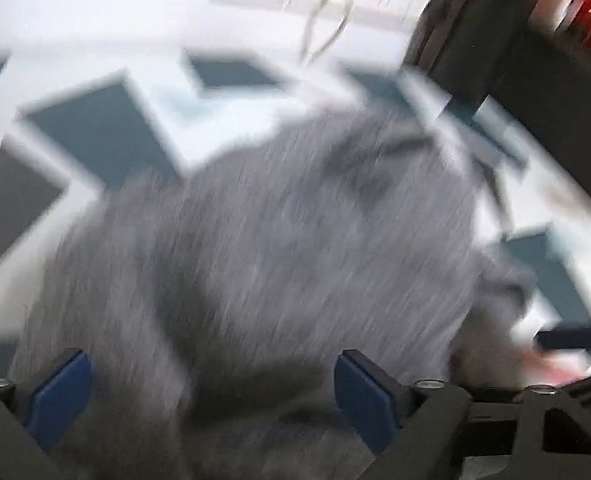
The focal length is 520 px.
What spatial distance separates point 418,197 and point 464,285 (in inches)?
2.12

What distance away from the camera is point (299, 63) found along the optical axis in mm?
561

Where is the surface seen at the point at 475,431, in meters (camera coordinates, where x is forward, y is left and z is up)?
(0.090, -0.035, -0.036)

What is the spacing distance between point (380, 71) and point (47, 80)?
41.6cm

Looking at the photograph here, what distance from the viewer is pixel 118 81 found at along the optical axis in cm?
41.0

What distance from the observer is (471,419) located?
92 millimetres

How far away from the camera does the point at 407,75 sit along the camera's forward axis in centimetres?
66.0

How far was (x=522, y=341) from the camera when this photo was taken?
0.366 meters

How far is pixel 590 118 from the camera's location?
2.024ft

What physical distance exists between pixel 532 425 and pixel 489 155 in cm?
54.6

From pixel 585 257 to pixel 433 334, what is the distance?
1.229 ft

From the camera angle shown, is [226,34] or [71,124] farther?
[226,34]

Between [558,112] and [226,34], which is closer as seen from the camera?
[226,34]

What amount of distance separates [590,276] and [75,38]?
561 mm

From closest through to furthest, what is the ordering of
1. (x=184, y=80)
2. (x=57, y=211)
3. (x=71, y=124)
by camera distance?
(x=57, y=211), (x=71, y=124), (x=184, y=80)

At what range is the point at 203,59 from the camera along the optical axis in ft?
1.605

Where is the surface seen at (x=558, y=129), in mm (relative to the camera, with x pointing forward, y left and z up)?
(655, -375, 151)

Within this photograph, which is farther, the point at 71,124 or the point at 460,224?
the point at 71,124

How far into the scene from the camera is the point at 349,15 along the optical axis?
570 millimetres

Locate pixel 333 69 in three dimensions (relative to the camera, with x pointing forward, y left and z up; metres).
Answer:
(0.584, -0.048, 0.197)

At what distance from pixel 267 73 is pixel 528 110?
40.7 cm

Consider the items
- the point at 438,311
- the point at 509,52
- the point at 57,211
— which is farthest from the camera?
the point at 509,52

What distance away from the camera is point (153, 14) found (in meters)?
0.447
